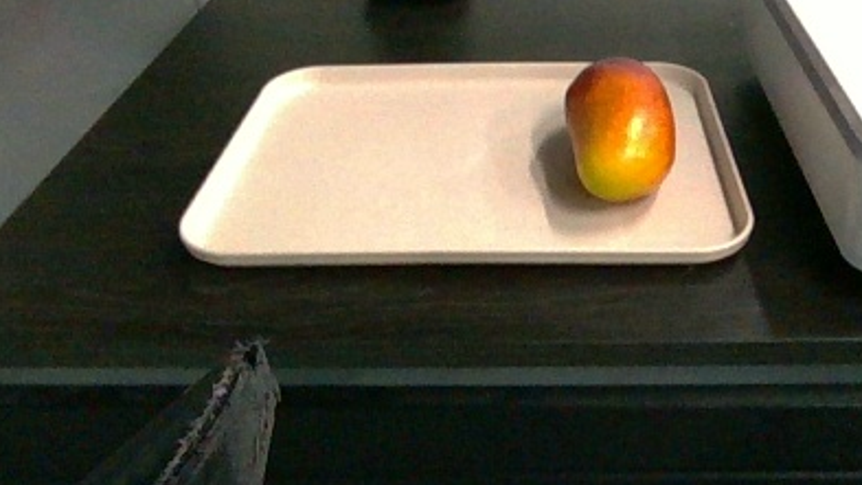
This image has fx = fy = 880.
Suppose the arm on whichever side of the frame is closer handles the mango. Is that the right-side arm?
Answer:
yes
If you kept only the pixel columns with index below width / 2, would the mango still be visible?
Answer:
no
